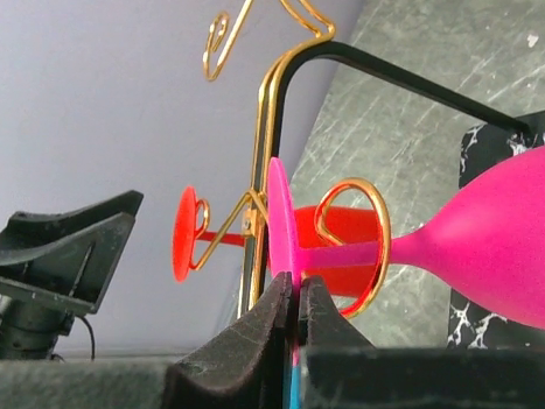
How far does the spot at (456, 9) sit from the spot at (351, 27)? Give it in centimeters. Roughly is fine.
24 centimeters.
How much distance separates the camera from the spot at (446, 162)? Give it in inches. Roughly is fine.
20 inches.
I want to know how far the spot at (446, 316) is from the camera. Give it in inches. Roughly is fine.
18 inches.
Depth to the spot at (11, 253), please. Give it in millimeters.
377 millimeters.
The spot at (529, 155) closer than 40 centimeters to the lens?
Yes.
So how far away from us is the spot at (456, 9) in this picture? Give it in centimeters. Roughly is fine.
53 centimeters.
